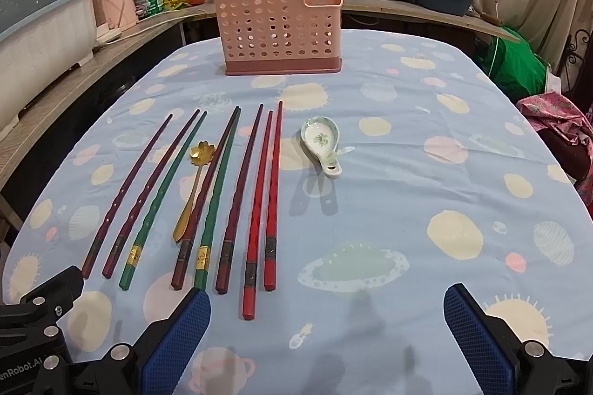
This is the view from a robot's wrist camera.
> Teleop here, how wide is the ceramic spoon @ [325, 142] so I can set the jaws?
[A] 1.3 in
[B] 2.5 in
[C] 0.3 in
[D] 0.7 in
[A]
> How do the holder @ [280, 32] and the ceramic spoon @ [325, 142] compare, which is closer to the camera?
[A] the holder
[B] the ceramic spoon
[B]
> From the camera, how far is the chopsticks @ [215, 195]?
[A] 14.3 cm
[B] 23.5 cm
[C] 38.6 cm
[B]
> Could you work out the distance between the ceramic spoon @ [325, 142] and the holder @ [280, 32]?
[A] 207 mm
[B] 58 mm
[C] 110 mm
[A]
